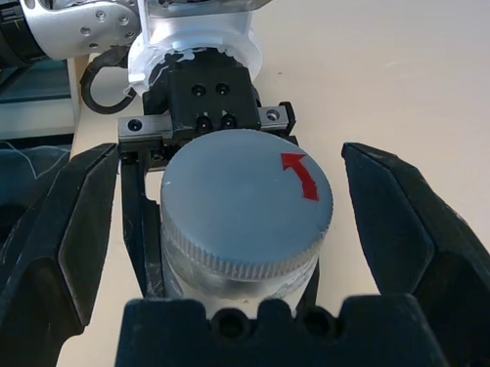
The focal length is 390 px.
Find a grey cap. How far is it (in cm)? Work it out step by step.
Location: (246, 198)
Edge pixels: (161, 204), (332, 204)
Size in pixels = 332 - 161 = 171 px
True size ≈ 4.7 cm
Distance from the camera = focal length · true size / size in pixels = 390 · 4.7 / 171 = 10.7 cm
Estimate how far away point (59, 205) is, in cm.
8.8
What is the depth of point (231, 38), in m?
0.170
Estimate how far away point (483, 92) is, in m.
0.424
